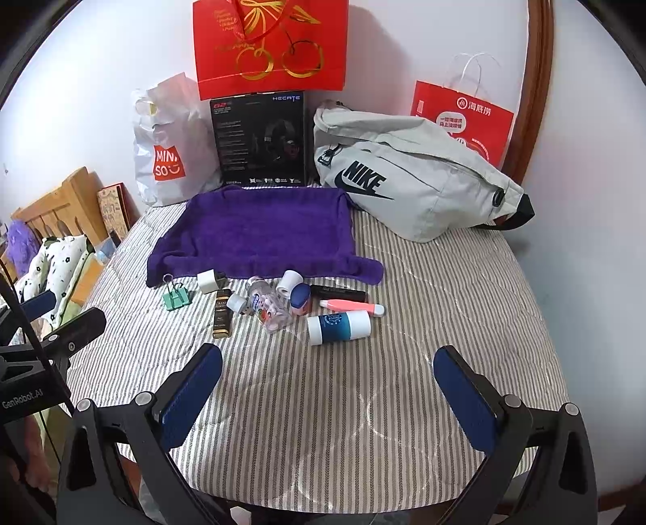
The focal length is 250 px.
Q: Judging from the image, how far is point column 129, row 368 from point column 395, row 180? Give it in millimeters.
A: Roughly 518 mm in a straight line.
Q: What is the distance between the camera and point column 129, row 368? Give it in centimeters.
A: Point column 129, row 368 sits about 25.7 cm away.
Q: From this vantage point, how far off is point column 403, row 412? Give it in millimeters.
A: It's about 247 mm away.
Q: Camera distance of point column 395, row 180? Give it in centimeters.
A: 39.0 cm from the camera.
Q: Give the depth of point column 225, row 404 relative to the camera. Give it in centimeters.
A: Point column 225, row 404 sits about 24.6 cm away.
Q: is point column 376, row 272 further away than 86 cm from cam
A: No
